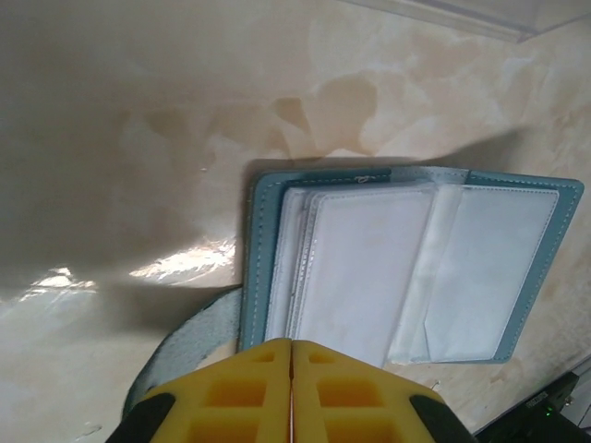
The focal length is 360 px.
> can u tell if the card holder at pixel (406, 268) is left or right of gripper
Right
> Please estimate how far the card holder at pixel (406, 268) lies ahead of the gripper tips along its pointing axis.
Approx. 58 mm
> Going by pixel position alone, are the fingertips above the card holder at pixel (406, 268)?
No
